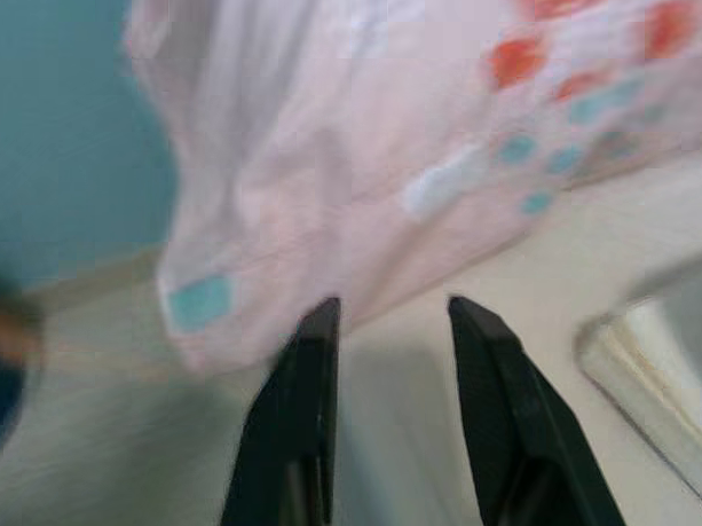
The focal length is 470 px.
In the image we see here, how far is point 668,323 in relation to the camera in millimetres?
167

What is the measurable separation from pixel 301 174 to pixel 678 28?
0.507 feet

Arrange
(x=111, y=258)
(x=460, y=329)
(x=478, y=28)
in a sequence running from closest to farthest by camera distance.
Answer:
(x=460, y=329), (x=478, y=28), (x=111, y=258)

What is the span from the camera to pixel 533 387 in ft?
0.252

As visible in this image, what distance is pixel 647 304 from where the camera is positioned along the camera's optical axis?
17.4cm

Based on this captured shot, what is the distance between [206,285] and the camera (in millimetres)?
177

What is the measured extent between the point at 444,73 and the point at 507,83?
25mm

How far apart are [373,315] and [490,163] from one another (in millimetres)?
77

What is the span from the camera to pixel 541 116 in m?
0.177

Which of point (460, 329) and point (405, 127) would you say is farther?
point (405, 127)

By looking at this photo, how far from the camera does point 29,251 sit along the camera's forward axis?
80.5 cm

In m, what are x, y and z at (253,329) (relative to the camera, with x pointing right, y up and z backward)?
(-0.038, -0.026, -0.184)

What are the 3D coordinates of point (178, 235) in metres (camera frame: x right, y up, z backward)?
(-0.068, 0.011, -0.183)

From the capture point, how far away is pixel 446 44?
162 millimetres

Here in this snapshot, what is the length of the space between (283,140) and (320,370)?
0.110 metres

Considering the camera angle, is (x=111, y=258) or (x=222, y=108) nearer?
(x=222, y=108)

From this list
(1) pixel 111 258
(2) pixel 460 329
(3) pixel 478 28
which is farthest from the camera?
(1) pixel 111 258

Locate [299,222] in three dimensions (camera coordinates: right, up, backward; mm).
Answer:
(-19, 15, -174)

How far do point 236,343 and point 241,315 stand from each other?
0.012 meters

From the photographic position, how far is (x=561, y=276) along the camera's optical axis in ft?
0.628

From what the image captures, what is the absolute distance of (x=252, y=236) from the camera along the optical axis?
0.572 ft

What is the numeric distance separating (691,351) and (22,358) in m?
0.964

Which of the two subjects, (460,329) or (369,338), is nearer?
(460,329)
